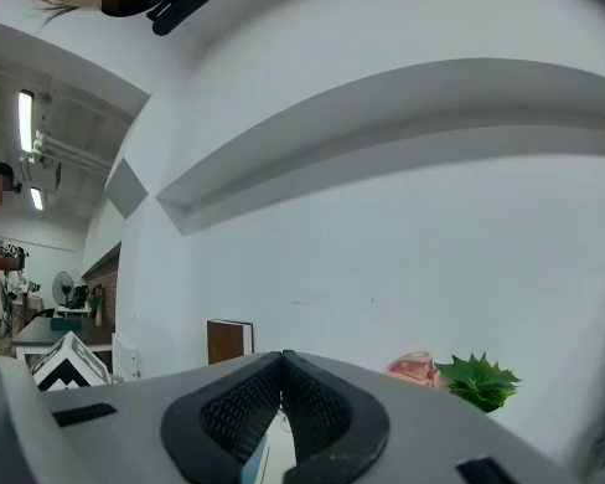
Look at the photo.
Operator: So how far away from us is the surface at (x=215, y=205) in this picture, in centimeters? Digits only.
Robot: 67.5
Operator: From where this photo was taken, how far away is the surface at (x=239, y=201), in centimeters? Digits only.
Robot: 61.4
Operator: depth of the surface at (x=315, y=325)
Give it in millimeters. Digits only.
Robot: 414
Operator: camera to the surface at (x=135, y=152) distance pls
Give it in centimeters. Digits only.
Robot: 58.5
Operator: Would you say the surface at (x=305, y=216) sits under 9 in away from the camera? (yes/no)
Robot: No
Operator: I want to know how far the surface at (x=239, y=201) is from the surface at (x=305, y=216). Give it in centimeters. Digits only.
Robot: 26.4
